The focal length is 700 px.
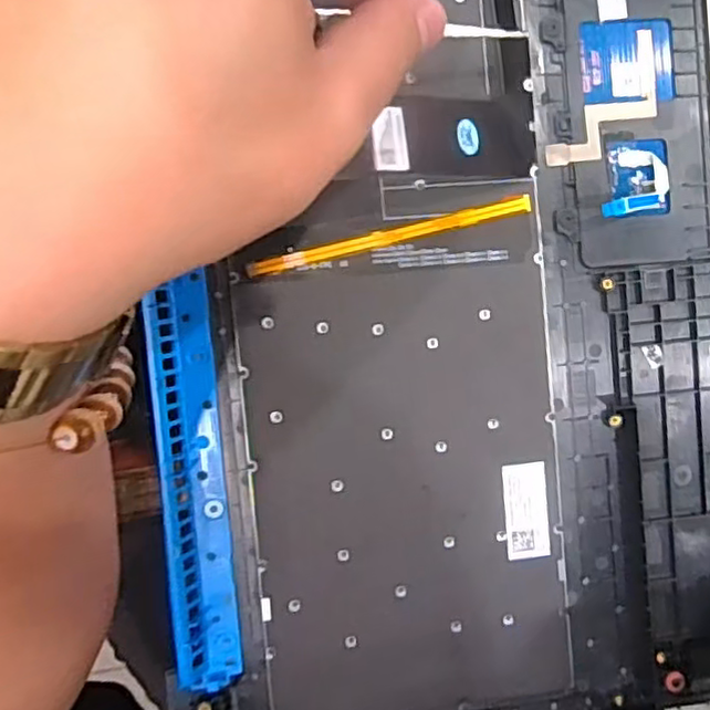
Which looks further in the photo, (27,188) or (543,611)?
(543,611)

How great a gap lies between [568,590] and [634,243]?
0.13 metres

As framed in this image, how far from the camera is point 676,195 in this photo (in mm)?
234

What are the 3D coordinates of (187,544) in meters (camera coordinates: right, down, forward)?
(-0.053, 0.064, 0.274)

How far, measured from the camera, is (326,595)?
0.27 meters

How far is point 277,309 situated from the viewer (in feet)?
0.86

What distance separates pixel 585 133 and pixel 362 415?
13.0cm

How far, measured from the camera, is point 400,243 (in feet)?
0.83

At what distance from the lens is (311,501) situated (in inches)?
10.54

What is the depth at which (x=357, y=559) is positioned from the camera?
27.0 cm

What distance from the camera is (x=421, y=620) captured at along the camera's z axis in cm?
27.1

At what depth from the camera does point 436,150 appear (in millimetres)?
245

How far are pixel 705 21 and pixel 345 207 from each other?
0.485 ft

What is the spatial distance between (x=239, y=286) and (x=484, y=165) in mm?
96

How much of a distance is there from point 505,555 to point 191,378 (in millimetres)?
129

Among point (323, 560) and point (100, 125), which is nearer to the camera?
point (100, 125)

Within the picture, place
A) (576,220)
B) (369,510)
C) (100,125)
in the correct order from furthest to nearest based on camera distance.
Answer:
(369,510), (576,220), (100,125)

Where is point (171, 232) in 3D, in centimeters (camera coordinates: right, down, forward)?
(-3.5, -2.6, 15.5)

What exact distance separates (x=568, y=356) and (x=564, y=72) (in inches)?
4.12

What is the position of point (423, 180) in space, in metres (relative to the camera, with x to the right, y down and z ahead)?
(0.025, -0.063, 0.248)

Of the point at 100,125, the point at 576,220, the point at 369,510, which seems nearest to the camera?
the point at 100,125

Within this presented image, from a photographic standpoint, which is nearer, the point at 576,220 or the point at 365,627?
the point at 576,220

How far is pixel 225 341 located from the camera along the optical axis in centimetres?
26.7
